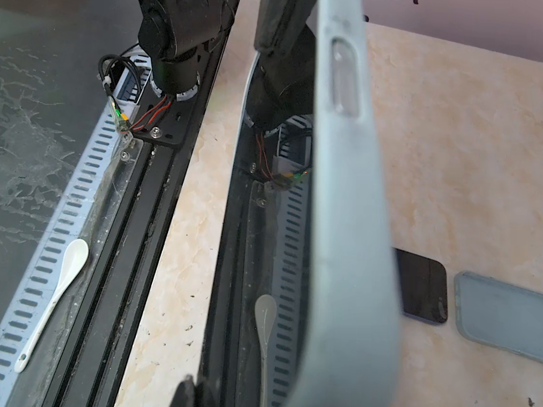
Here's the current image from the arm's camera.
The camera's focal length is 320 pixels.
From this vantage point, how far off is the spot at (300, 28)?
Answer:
11.8 centimetres.
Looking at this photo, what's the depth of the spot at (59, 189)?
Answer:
35.0 centimetres.
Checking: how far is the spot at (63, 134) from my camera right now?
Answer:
38.4 centimetres.
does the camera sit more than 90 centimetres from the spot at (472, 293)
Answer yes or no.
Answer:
No.
